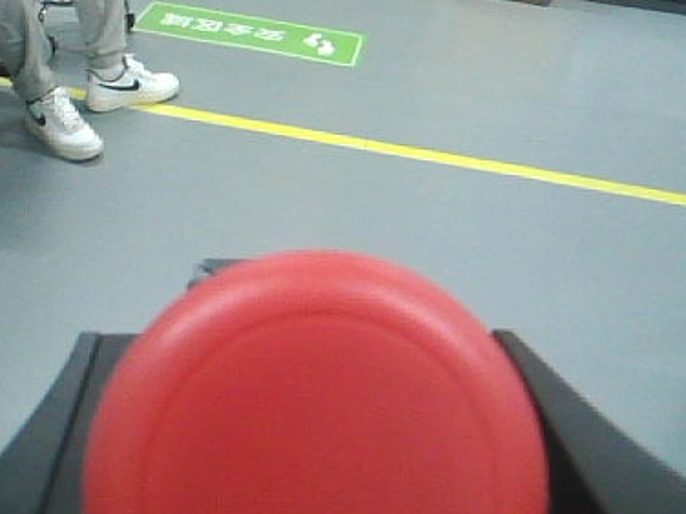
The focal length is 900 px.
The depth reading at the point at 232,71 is 2.68 m.
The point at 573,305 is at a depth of 1.95 m.
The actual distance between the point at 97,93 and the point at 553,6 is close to 1.92 m.
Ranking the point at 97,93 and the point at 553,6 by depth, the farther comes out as the point at 553,6.
